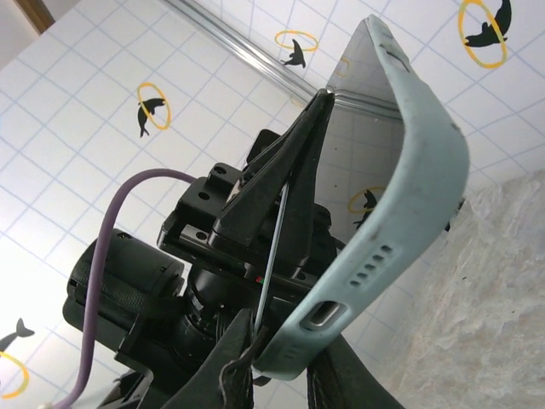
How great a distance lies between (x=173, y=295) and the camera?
0.229 metres

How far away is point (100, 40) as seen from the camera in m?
0.714

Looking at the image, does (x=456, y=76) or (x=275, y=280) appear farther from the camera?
(x=456, y=76)

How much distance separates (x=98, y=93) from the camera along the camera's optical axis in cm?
69.1

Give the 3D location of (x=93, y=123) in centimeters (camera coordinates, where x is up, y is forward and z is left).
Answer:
(16.6, 67.8, 37.4)

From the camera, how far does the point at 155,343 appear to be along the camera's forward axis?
233mm

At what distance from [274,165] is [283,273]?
5.5 cm

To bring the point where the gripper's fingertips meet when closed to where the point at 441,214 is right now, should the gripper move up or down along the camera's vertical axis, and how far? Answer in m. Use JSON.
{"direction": "up", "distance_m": 0.033}

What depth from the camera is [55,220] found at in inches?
24.83

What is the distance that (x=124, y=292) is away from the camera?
0.698 feet

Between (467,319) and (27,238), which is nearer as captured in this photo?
(467,319)

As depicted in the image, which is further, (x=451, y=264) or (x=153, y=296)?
(x=451, y=264)

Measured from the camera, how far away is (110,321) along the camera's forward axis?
0.222m

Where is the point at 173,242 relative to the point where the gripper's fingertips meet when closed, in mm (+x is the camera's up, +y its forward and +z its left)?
(16, 74, 54)

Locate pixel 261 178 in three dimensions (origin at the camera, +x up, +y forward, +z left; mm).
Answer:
(12, 154, 6)

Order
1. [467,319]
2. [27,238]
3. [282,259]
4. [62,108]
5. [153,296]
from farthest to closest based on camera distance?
[62,108] > [27,238] > [467,319] > [153,296] > [282,259]

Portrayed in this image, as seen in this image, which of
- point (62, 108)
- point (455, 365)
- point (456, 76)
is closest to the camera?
point (455, 365)

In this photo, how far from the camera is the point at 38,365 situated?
580 millimetres

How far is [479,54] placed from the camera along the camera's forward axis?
0.477 metres

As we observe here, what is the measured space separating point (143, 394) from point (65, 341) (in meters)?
0.493

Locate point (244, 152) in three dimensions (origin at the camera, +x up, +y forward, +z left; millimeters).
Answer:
(113, 725, 67)

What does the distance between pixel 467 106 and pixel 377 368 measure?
487 millimetres

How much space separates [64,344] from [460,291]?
2.274ft

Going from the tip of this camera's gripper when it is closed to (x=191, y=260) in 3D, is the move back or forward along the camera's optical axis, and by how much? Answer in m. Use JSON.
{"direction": "forward", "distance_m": 0.076}

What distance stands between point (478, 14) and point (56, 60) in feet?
2.525

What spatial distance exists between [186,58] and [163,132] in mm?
184

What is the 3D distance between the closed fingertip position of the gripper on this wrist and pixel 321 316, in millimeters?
33
